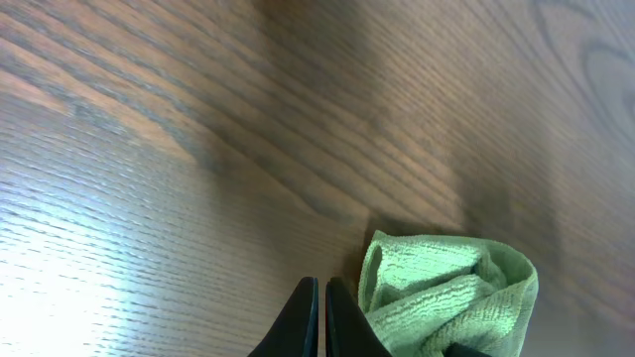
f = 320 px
**Compare the depth of point (341, 34) and point (476, 225). Which is farther?**
Point (476, 225)

**What's the z-distance of point (485, 290) from the camera? (Unit: m)**
0.223 metres

**What's the camera's distance to point (93, 216)? (Unit: m)**
0.157 metres

**What's the distance to point (305, 159) from the camera position? (Unit: m)**
0.203 metres

**How much distance separates the camera from point (476, 223)? (Unit: m)**
0.274 metres

**How far from the camera would you say point (462, 198) is? (Unit: m)**
0.264 metres

